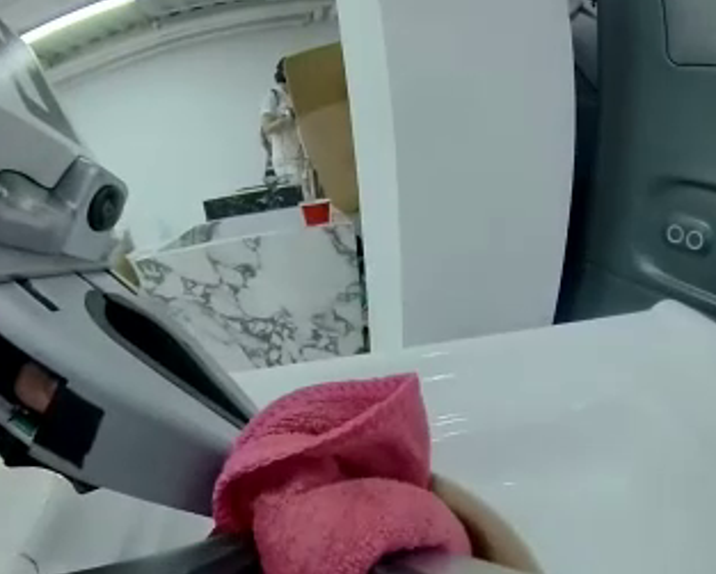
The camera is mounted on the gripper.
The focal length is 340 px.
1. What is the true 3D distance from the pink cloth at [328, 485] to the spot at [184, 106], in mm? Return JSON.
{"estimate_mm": 3984}
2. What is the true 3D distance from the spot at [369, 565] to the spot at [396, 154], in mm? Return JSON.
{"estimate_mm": 384}
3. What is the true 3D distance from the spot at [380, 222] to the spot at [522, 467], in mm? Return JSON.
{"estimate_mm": 371}
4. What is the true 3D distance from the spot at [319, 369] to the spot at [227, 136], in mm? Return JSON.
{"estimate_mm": 3699}
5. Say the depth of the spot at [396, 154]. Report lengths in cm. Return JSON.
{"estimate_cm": 38.3}
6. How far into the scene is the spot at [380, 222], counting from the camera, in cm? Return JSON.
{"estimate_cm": 49.0}
